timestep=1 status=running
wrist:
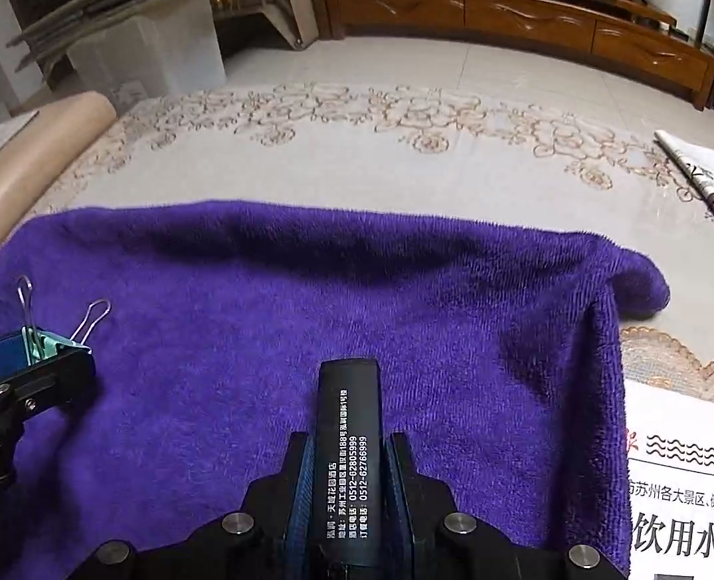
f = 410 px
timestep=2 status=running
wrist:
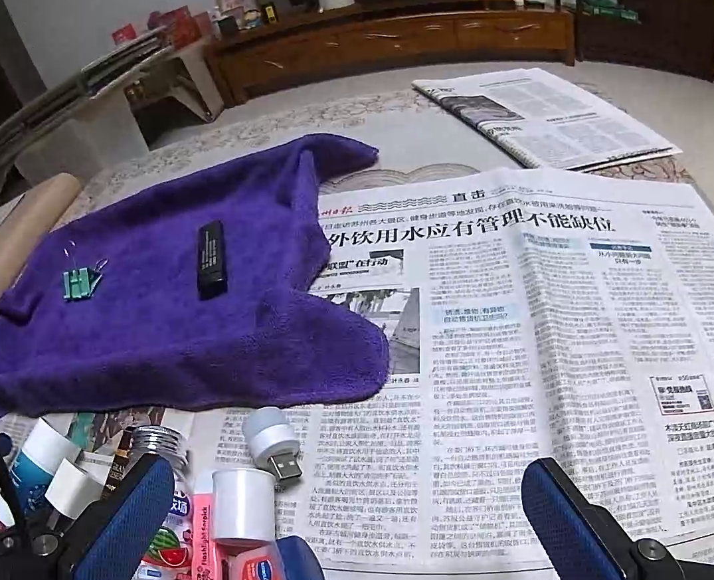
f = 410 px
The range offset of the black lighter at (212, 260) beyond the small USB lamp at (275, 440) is 11.1cm.
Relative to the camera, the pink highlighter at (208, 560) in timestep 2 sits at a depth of 14.2cm.
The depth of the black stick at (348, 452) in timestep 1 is 11.0cm.
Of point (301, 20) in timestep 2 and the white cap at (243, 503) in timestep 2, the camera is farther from point (301, 20) in timestep 2.
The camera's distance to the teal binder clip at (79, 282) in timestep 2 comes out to 31.3cm.
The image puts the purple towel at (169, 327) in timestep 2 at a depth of 25.9cm.
